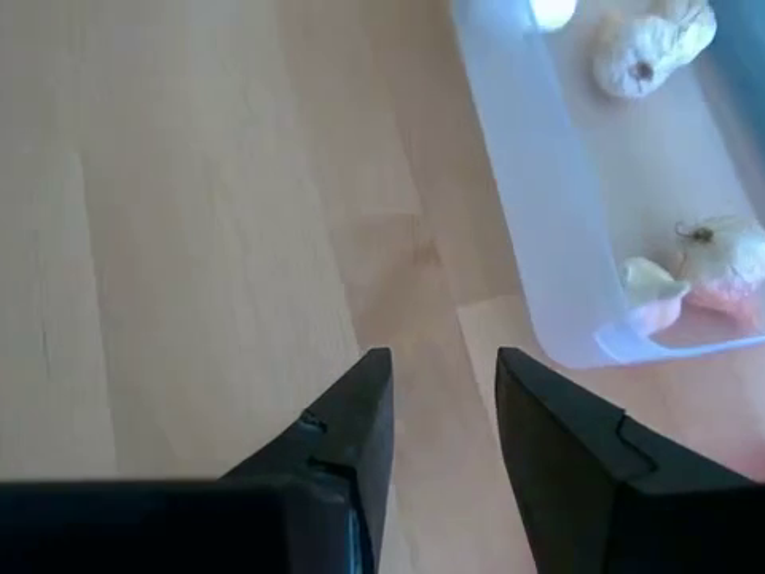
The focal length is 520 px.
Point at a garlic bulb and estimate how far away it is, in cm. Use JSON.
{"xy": [725, 265], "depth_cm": 24.1}
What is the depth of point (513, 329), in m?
0.24
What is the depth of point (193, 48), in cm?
24.0
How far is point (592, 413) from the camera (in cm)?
7.5
